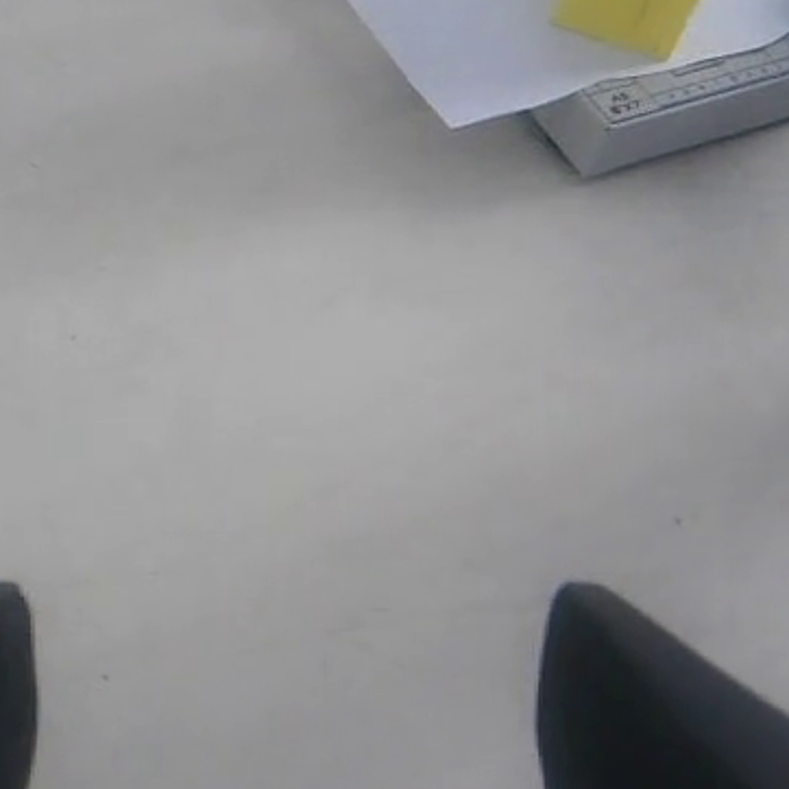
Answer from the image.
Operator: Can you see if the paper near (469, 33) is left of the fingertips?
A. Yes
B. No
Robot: B.
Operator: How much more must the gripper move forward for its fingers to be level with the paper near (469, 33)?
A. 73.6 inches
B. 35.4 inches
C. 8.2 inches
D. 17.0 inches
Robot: D.
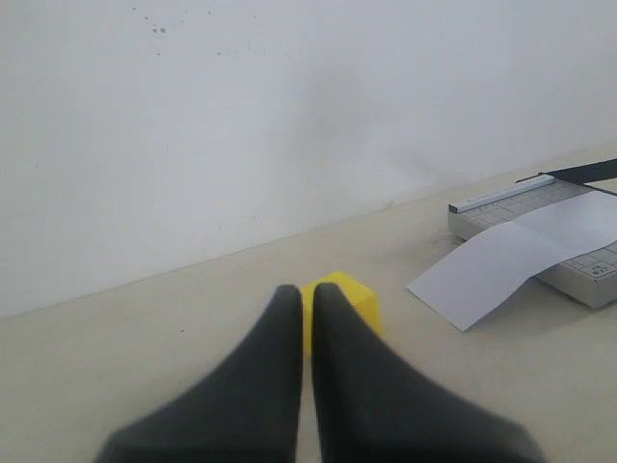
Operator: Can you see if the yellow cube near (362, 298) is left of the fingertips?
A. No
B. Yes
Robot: A.
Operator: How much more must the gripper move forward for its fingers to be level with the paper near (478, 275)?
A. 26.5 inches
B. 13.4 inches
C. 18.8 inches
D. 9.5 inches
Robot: B.
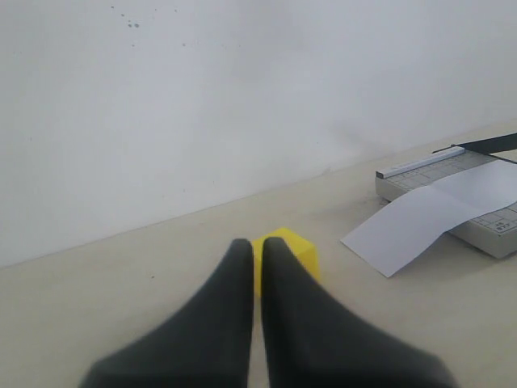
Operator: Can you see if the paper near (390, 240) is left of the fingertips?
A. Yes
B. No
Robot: B.
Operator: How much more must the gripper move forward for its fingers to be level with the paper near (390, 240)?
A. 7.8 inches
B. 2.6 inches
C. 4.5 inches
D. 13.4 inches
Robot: D.
